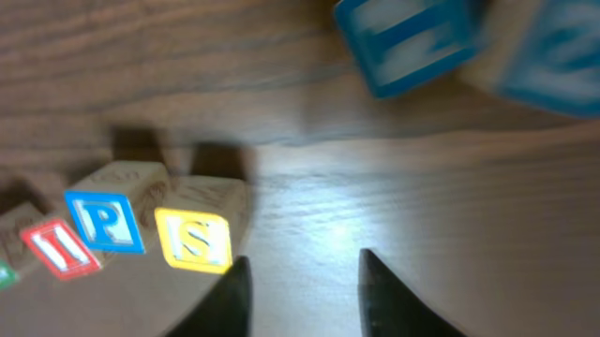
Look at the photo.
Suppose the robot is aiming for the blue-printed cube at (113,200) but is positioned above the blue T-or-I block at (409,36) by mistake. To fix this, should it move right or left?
left
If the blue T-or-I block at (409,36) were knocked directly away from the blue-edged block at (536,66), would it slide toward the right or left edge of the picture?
left
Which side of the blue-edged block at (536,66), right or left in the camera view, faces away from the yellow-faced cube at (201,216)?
right
